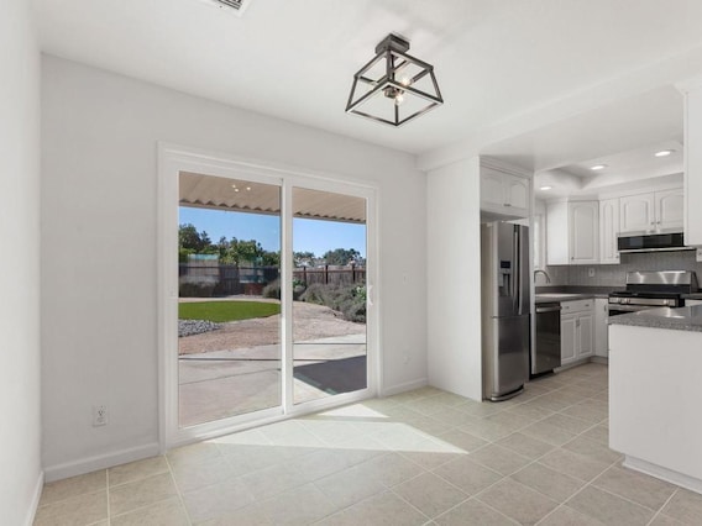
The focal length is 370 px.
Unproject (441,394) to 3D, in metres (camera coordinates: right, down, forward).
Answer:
(0.96, 1.38, 3.84)

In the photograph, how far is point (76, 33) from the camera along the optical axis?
7.11ft

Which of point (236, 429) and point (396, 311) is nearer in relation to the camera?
point (236, 429)

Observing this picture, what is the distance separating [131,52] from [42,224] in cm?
118

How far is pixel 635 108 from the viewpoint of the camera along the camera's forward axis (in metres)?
2.54

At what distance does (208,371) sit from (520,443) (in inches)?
96.1

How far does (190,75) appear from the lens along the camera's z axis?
2575 millimetres

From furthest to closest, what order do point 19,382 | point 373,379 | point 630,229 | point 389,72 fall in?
1. point 630,229
2. point 373,379
3. point 389,72
4. point 19,382

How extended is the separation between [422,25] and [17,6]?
6.22 ft

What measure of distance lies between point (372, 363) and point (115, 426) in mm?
2211

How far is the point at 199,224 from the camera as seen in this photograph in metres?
2.95

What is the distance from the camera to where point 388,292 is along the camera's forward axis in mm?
3908

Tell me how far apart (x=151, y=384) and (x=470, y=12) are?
305 cm

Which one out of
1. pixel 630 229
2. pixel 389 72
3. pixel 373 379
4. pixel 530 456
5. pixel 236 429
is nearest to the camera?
pixel 389 72

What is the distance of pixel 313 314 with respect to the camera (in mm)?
3497

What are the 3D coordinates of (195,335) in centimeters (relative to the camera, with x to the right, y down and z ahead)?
(-120, 56, 292)

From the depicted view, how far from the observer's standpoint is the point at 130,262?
2.59 m

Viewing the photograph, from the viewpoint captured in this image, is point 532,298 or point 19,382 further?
point 532,298

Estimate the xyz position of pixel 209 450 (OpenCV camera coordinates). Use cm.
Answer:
(-101, 135, 270)

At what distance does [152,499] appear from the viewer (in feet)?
6.94

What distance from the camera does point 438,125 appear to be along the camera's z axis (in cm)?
335

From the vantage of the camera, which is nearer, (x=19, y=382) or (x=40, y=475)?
(x=19, y=382)

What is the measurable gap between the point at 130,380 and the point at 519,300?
353 centimetres
